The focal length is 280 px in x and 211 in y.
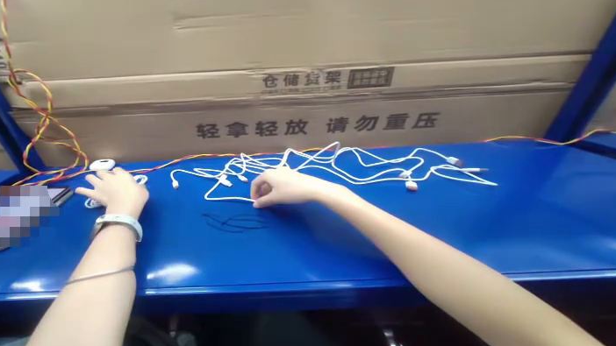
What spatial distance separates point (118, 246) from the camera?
263mm

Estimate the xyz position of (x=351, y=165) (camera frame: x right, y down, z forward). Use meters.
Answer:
(0.076, -0.022, 0.566)

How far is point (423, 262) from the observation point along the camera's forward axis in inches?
11.58

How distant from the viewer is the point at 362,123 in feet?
2.014

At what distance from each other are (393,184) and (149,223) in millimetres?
385

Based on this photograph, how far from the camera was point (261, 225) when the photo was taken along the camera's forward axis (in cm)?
36.9

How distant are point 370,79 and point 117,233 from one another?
1.710 ft

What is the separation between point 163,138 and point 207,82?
0.187 metres

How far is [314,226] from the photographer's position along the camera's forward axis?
37.5 centimetres

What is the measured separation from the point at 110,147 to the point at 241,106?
0.320 m

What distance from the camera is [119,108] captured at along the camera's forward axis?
0.449m

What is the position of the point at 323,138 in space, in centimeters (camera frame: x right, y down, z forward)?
(2.8, -9.9, 61.7)

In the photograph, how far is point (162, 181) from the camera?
46.3 cm

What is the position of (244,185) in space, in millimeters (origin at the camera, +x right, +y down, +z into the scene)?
(-109, 29, 470)

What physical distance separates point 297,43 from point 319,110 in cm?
16.5

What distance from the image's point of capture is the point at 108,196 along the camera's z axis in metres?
0.341

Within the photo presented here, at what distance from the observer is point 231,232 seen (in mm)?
356
